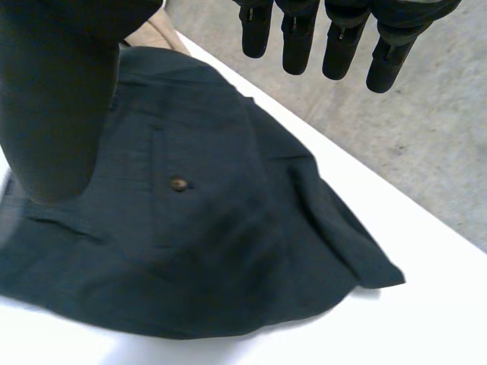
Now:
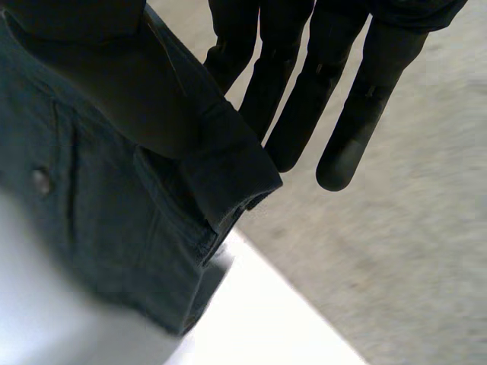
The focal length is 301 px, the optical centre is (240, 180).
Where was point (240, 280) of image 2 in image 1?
[364, 201]
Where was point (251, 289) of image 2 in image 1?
[378, 209]
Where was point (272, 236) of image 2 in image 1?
[391, 156]
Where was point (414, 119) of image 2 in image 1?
out of view
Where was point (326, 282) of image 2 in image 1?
[463, 198]
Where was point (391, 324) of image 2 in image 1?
out of view
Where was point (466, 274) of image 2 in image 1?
out of view
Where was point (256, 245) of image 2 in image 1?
[373, 169]
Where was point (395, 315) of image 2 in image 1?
out of view
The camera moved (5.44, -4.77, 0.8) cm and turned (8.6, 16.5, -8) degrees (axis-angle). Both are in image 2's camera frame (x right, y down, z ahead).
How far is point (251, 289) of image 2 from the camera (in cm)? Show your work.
Match in image 1: (378, 209)
Lens distortion: small
With the camera's turn undone = (378, 209) rotated by (-8.6, -16.5, 8) degrees = (278, 264)
Shift in x = 278 - 251 = 27 px
Pixels from centre = 278 - 240 = 38 px
Depth = (focal length × move right - pixels from centre × move ahead) / shift = (301 × 5.44 - 38 × 0.8) / 27 = (1637.44 - 30.4) / 27 = 1607.04 / 27 = 59.5 cm
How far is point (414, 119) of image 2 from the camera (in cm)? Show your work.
Match in image 1: out of view, so can't triangulate
Depth ≈ 60.7 cm
